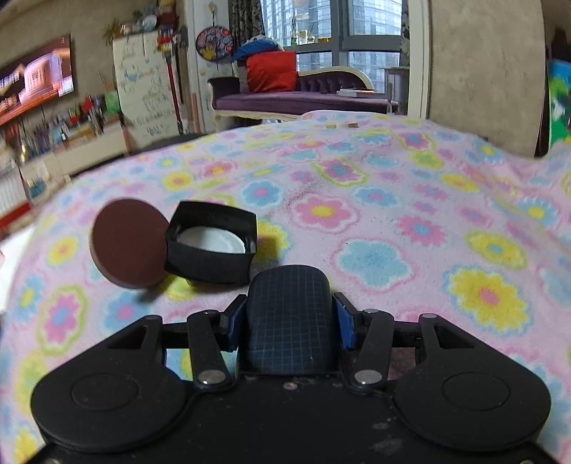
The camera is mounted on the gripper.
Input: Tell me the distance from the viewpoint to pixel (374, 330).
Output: about 0.079 m
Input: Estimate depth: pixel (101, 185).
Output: about 0.411 m
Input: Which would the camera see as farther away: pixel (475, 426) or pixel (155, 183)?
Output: pixel (155, 183)
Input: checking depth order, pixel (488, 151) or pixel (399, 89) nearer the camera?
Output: pixel (488, 151)
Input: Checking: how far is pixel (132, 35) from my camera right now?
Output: about 1.646 m
